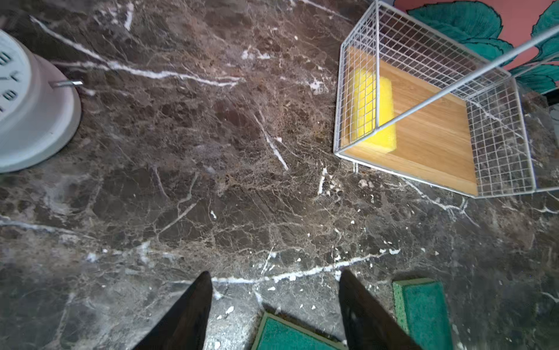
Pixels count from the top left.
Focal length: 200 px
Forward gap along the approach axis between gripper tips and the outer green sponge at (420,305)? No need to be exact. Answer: around 0.09 m
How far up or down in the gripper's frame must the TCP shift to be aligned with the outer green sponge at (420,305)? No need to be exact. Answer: 0.18 m down
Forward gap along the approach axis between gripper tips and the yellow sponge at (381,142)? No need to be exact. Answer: around 0.21 m
